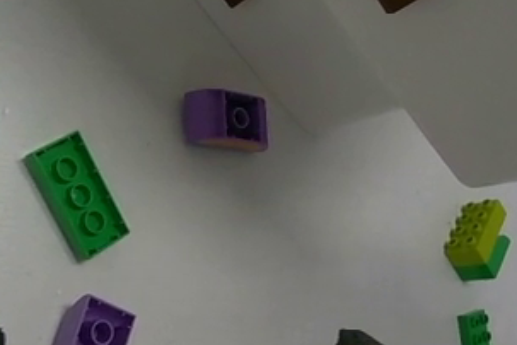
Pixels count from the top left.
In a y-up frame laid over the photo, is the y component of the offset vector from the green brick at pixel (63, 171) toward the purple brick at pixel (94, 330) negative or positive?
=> Negative
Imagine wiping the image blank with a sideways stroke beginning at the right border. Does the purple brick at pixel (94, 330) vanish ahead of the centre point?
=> No
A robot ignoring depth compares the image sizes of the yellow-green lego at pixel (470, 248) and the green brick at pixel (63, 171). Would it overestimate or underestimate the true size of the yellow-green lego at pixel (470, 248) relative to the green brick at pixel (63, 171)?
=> Underestimate
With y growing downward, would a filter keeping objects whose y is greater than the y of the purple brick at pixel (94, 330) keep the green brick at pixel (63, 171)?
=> No
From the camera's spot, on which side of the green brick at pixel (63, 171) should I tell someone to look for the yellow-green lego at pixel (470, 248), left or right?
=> Right
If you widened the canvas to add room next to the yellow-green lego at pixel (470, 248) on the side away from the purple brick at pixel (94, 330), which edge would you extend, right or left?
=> Right
